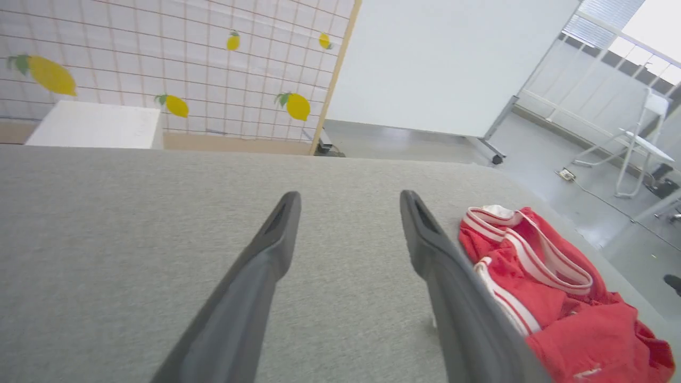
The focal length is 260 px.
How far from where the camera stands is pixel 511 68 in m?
1.317

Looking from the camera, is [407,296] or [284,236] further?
[407,296]

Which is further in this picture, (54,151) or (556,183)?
(556,183)

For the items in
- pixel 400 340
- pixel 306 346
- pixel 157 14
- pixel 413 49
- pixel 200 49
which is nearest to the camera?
pixel 306 346

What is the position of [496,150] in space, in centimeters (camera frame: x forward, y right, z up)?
(163.8, 100.8, 19.8)

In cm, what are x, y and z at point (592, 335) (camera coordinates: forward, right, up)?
(21.1, 22.1, -13.4)

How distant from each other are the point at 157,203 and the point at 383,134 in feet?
4.033

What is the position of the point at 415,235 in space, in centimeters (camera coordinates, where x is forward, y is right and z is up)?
(8.9, 2.7, -1.9)

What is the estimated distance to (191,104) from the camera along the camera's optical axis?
0.721m

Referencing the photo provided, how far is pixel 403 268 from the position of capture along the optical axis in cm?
25.5

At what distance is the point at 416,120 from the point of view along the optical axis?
133.1cm

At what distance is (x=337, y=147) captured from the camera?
1.119 m

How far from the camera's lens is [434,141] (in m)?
1.509

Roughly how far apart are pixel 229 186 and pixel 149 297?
128 millimetres

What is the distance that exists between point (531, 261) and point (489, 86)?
1.359 metres

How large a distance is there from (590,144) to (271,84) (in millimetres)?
2836

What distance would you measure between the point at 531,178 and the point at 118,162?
6.199 feet

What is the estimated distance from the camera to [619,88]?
183.5 centimetres

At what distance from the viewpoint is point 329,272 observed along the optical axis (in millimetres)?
227

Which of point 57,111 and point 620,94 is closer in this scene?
point 57,111

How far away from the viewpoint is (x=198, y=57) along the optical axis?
2.124ft

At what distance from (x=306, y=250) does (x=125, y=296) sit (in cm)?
13.2

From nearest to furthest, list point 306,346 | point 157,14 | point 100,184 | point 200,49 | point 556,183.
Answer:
point 306,346 < point 100,184 < point 157,14 < point 200,49 < point 556,183
